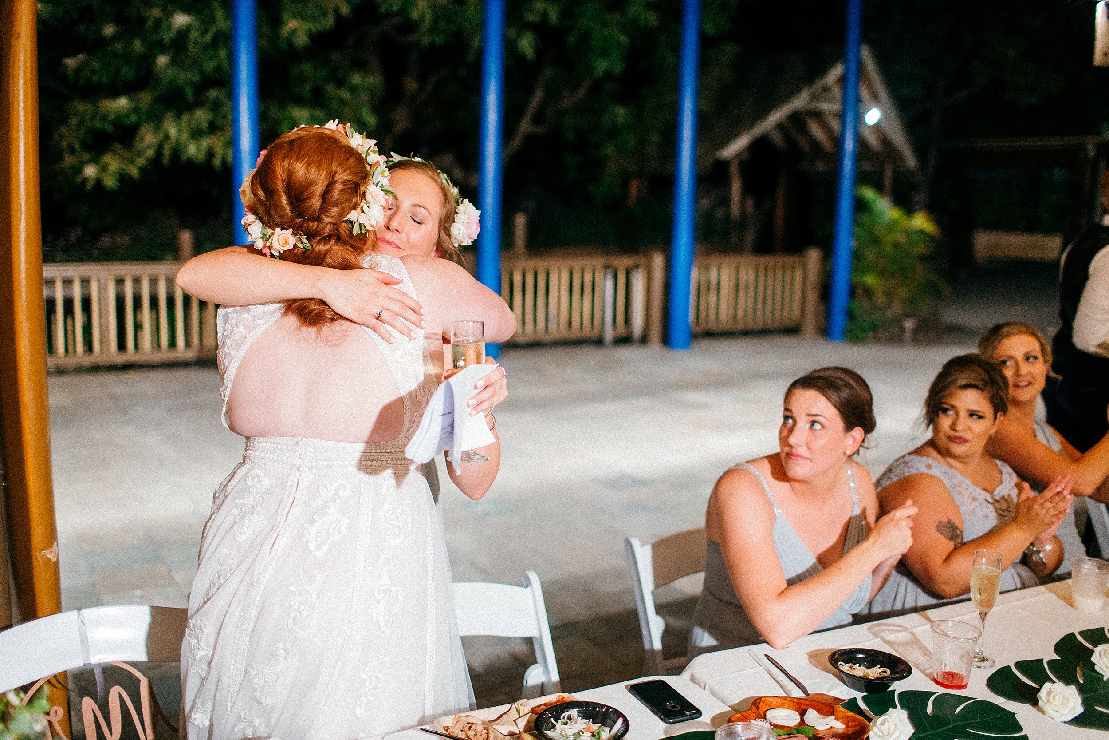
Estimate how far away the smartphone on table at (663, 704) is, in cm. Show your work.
Edge pixels: (626, 686), (701, 715)
Actual span ≈ 15.7 cm
Apparent span = √((701 - 626)² + (715 - 686)²) = 80 px
Focal length ≈ 990 px
Depth = focal length × actual span / apparent span = 990 × 15.7 / 80 = 194.3 cm
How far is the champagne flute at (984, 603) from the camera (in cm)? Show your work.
Edge pixels: (987, 548), (978, 667)
Actual span ≈ 27.2 cm
Apparent span = √((987 - 978)² + (667 - 548)²) = 119 px
Depth = focal length × actual span / apparent span = 990 × 27.2 / 119 = 226.3 cm
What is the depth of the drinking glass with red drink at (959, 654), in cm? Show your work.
Edge pixels: (955, 620), (955, 689)
Actual span ≈ 14.1 cm
Apparent span = 689 - 620 = 69 px
Depth = focal length × actual span / apparent span = 990 × 14.1 / 69 = 202.3 cm
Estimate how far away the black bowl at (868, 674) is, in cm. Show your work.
Edge pixels: (829, 657), (911, 674)
Actual span ≈ 17.6 cm
Apparent span = √((911 - 829)² + (674 - 657)²) = 84 px
Depth = focal length × actual span / apparent span = 990 × 17.6 / 84 = 207.4 cm
